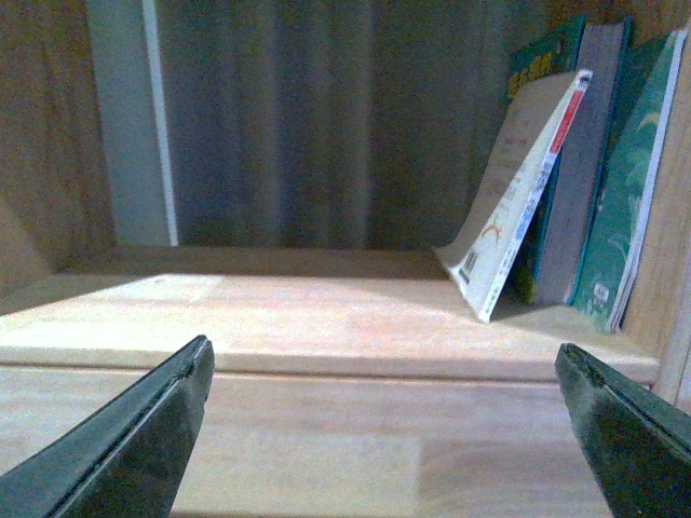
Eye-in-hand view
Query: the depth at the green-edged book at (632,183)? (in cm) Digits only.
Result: 32.7
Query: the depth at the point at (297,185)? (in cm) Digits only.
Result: 69.3
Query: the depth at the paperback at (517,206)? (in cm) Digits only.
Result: 35.5
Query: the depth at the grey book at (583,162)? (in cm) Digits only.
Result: 36.8
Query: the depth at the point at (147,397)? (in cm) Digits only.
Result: 7.6
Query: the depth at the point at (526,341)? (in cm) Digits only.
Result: 33.9
